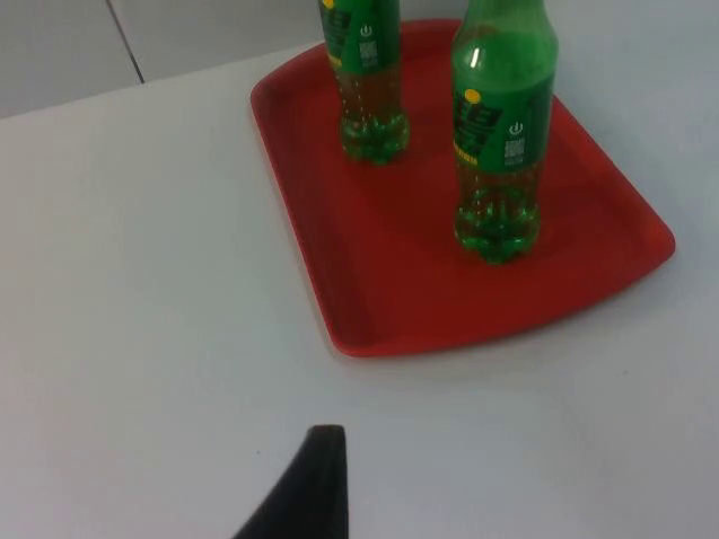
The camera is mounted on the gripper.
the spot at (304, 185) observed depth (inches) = 23.3
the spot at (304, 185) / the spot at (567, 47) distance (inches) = 11.9
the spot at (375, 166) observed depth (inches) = 23.5
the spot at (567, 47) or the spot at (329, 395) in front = spot at (329, 395)
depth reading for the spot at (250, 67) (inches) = 28.5
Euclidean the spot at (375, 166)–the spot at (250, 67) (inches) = 8.5
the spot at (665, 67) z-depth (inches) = 25.5
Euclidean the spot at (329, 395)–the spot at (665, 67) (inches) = 17.7
